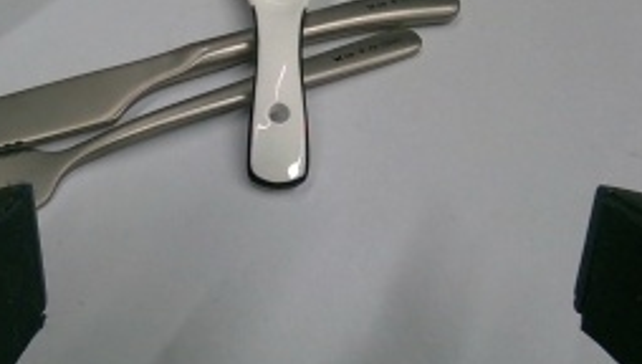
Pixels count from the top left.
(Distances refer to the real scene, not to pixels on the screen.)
Input: How long would a straight line from point (175, 327) to point (228, 125) be?
Output: 6.5 centimeters
Input: depth from camera for point (433, 297)
Output: 14.8 centimeters
Input: How far away from the viewer does point (228, 125) sit?
Output: 16.8 centimeters
Input: Point (357, 294) — depth?
Output: 14.4 centimeters
Input: How far off is point (575, 64) from whoever took this picture?
Output: 21.3 centimeters
Input: does point (175, 327) sit further than 20 centimeters away from the lens
Output: no
